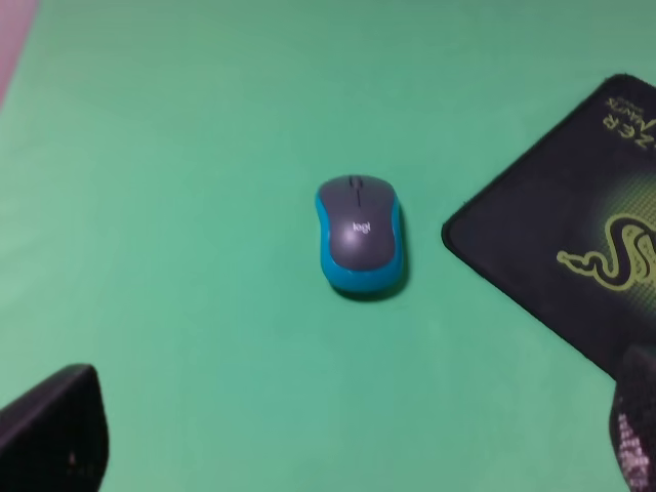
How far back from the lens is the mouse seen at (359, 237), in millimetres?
403 mm
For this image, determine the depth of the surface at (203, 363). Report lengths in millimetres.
395 mm
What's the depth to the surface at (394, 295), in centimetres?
42.2 cm
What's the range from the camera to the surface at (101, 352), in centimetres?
39.8 cm
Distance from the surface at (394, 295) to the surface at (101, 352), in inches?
7.6 in
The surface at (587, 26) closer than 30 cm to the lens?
no
